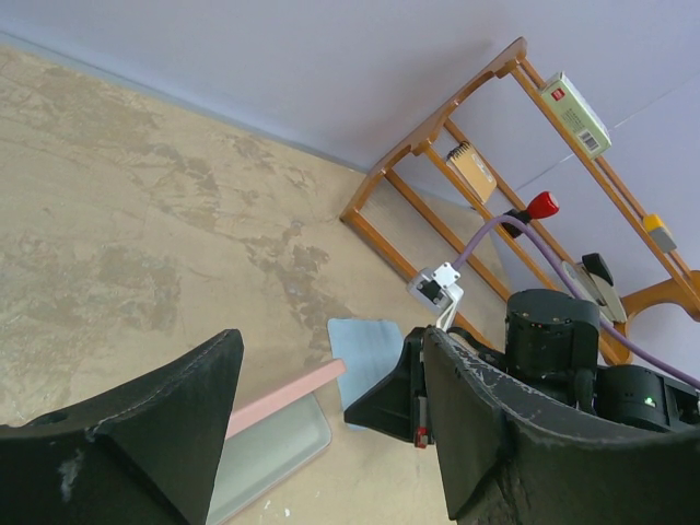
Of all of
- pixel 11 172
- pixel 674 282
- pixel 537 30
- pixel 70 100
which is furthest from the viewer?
pixel 674 282

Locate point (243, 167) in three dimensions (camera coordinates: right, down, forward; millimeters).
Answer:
(-146, -128, 555)

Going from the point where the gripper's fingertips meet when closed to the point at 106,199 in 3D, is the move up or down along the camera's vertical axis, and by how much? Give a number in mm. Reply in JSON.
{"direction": "up", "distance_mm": 90}

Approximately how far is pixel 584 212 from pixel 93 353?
874 mm

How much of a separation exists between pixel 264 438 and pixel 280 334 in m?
0.11

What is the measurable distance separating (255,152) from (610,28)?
0.55m

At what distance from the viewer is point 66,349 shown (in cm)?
33.3

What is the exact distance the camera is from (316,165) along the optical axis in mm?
661

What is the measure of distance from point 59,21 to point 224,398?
1.675 feet

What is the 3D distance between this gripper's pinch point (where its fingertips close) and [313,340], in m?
0.36

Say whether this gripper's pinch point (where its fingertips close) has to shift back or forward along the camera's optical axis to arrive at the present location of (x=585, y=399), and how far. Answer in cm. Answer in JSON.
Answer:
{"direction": "forward", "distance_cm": 16.9}

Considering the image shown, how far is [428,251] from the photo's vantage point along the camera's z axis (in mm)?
740

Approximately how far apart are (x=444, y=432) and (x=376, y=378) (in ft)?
1.42

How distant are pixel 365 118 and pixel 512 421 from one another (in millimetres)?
646

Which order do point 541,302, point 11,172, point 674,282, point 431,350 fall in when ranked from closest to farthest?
point 431,350
point 541,302
point 11,172
point 674,282

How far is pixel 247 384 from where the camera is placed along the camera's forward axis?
42.0 cm

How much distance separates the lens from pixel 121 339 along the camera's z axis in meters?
0.36

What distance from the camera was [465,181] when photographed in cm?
58.1

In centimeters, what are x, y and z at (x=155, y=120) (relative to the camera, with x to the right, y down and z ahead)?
(-23.5, -17.1, 49.7)

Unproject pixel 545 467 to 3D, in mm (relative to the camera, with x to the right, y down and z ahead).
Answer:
(26, 27, 57)

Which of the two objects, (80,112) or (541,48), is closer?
(80,112)

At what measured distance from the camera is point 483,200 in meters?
0.59

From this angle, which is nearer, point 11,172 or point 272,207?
point 11,172

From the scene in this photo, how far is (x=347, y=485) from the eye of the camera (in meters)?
0.44

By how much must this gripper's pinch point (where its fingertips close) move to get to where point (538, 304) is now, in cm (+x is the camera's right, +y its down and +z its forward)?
(15.5, 0.6, 19.2)

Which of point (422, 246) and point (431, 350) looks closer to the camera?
point (431, 350)

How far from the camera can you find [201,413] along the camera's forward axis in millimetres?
106
